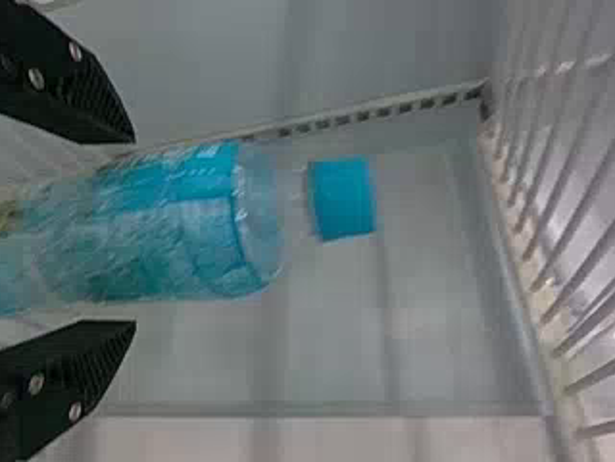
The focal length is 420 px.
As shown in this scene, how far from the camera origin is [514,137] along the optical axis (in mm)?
228

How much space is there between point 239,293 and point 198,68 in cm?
16.4

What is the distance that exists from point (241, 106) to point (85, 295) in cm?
17.1

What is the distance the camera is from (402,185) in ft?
0.979

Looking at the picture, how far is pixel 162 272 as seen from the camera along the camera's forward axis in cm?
15.0

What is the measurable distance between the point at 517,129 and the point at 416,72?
0.074 metres

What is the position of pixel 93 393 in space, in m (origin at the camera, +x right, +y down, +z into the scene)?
(-0.072, 0.054, 0.133)

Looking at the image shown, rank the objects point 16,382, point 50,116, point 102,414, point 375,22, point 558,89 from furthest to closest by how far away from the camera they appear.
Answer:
point 102,414, point 375,22, point 558,89, point 50,116, point 16,382

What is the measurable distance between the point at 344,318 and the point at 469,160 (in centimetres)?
13.5

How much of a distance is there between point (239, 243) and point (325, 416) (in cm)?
13.6

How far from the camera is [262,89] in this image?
0.891 feet

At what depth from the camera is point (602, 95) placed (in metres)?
0.136

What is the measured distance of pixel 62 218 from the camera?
0.512ft

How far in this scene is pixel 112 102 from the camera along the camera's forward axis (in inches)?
5.87

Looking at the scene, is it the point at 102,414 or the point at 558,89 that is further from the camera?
the point at 102,414

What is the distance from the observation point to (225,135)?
0.307 m

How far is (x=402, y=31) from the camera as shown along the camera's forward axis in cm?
23.8

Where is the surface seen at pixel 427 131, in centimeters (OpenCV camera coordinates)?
(8.3, -6.9, 29.7)

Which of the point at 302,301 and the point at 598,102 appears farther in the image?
the point at 302,301

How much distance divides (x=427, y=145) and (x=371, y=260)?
9.3 cm

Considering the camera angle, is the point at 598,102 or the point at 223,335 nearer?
the point at 598,102

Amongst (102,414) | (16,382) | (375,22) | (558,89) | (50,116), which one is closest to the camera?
(16,382)

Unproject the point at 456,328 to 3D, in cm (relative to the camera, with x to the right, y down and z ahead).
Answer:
(8.7, 5.7, 25.3)
